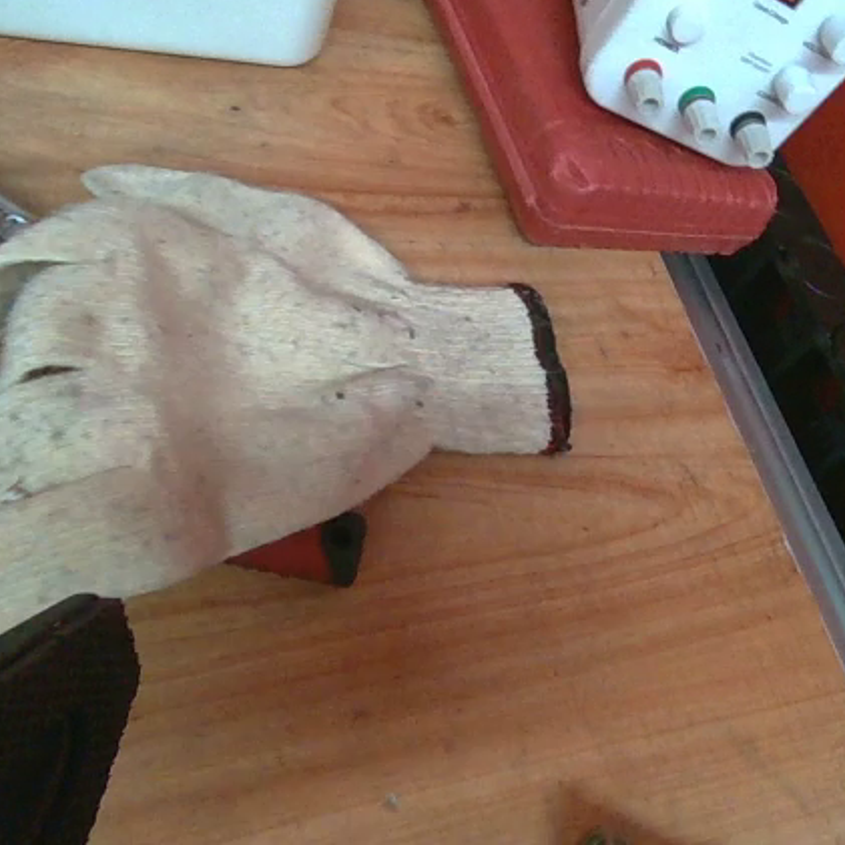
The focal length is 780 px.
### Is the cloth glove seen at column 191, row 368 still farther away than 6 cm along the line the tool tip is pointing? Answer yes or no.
yes

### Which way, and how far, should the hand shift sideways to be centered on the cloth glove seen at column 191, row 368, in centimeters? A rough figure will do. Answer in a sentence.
Taken left-right from the claw, the cloth glove seen at column 191, row 368 is located 8 cm left.

